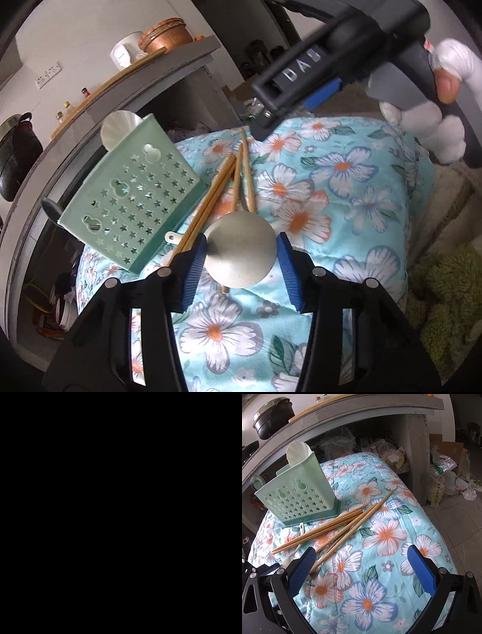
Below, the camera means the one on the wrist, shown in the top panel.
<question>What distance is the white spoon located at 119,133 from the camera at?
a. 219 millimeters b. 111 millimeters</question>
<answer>a.</answer>
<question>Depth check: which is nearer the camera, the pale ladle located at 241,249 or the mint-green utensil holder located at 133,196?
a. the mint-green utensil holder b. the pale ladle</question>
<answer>b.</answer>
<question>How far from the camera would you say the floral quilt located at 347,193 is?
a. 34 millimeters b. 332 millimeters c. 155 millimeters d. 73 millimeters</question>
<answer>c.</answer>
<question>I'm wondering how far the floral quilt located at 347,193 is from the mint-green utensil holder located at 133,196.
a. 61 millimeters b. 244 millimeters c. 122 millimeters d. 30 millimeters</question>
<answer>b.</answer>
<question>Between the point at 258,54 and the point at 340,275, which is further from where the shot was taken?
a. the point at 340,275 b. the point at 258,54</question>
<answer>b.</answer>
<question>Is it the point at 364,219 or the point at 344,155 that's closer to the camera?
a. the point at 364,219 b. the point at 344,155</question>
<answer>a.</answer>
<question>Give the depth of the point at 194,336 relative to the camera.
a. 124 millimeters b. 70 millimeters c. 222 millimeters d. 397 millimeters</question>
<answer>a.</answer>
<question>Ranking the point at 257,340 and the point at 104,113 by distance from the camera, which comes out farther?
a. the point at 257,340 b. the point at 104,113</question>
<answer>b.</answer>
